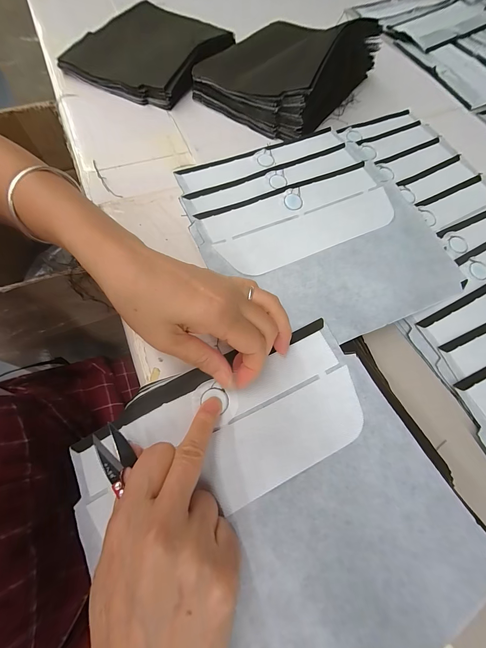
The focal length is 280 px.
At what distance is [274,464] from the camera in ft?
0.659

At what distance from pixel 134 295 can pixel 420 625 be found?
25.1cm

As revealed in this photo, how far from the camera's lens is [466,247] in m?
0.322

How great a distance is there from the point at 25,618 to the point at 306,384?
0.263 m

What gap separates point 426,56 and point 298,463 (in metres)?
0.748

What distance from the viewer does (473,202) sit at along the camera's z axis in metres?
0.349

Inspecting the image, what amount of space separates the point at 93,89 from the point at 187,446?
0.551 m

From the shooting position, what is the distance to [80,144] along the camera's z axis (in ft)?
1.271

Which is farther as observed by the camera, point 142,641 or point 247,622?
point 247,622

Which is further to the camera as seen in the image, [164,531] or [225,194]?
[225,194]

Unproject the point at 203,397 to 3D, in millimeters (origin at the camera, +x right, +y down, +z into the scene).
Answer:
(-32, 60, 226)

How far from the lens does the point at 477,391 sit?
0.833 feet

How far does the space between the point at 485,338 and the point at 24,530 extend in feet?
1.441

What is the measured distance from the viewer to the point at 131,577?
0.135 meters

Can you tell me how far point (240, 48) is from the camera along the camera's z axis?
0.475 meters

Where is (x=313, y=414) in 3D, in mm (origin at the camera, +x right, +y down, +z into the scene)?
(56, 73, 223)

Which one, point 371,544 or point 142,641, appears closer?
point 142,641

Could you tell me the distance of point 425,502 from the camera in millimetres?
192

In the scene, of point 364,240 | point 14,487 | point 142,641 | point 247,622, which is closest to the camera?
point 142,641

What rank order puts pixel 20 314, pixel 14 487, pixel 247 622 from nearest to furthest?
pixel 247 622
pixel 14 487
pixel 20 314

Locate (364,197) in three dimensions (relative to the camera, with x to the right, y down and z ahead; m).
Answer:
(0.147, -0.152, 0.336)

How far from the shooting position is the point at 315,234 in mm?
312

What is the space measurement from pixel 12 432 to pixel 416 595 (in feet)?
1.019
